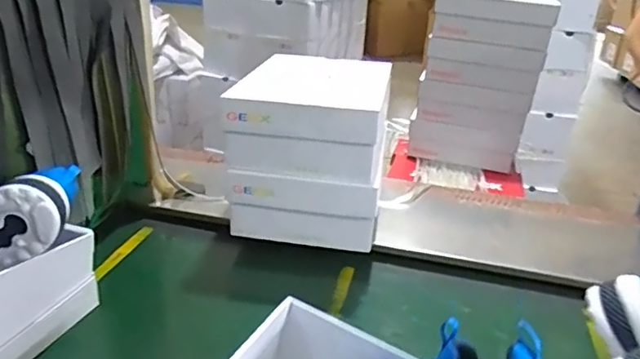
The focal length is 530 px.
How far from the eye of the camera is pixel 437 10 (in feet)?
4.582

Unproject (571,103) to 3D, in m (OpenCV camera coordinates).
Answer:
(0.957, -0.290, 2.030)

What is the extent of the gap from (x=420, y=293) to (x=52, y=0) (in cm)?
63.8

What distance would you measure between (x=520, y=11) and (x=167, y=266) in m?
1.050

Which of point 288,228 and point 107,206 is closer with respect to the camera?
point 288,228

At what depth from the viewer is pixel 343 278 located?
801 mm

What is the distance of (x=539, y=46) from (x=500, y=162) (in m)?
0.333

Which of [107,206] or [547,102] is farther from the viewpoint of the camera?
[547,102]

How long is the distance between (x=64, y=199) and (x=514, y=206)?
776mm

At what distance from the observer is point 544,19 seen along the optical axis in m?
1.330

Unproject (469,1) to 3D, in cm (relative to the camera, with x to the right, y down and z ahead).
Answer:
(38.1, -45.4, 135.9)

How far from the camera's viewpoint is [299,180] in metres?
0.795

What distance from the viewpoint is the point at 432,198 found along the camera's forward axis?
1003 mm

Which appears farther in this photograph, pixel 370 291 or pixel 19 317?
pixel 370 291

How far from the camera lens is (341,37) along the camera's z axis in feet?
7.402

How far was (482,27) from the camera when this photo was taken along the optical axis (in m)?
1.380

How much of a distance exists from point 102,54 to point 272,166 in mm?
296

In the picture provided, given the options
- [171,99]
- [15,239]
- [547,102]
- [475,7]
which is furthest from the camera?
[171,99]

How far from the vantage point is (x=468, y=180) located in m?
1.438

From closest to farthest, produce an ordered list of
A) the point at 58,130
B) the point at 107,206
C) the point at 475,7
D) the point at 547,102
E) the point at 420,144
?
1. the point at 58,130
2. the point at 107,206
3. the point at 475,7
4. the point at 420,144
5. the point at 547,102

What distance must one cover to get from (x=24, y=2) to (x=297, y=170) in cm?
40.3

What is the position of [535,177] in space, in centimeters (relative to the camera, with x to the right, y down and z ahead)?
(87.6, -0.8, 217.4)

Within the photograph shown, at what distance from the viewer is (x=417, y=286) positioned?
795mm
